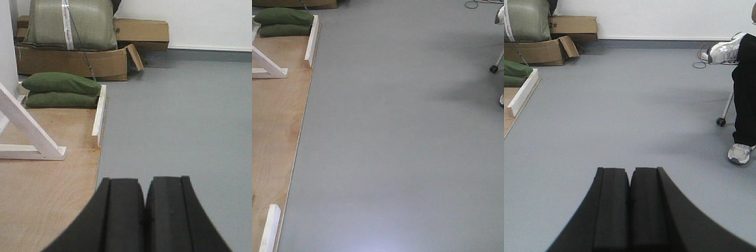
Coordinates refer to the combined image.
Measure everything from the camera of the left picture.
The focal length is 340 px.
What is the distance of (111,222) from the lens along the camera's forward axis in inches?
4.02

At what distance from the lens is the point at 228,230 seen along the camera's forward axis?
1.321m

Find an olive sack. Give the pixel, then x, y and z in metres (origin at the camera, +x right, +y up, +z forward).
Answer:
(66, 17), at (-0.405, 0.748, 2.363)

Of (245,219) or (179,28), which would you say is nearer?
(245,219)

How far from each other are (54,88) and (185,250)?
2.082 meters

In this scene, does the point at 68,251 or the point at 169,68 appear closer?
the point at 68,251

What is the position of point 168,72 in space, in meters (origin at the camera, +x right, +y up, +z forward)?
(0.353, 0.443, 2.795)

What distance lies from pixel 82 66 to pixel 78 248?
97.68 inches

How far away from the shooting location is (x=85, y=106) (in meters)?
2.127

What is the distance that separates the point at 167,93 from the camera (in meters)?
2.428

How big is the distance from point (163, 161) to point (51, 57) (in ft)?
4.104

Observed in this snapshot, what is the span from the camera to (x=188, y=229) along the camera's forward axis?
0.096 metres

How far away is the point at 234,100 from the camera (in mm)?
2353

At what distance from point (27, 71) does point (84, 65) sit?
1.429 feet

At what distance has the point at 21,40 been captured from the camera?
2551 mm

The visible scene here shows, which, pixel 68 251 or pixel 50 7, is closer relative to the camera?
pixel 68 251

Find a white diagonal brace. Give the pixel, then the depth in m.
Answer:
(5, 99), 1.516 m

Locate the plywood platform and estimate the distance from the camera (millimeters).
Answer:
(37, 191), 1474 millimeters

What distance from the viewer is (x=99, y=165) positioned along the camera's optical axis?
1664 millimetres

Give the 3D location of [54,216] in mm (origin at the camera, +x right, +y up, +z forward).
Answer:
(-274, -350, 1355)

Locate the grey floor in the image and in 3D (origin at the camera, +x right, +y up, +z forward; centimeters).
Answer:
(229, 143), at (57.2, -9.6, 187.2)
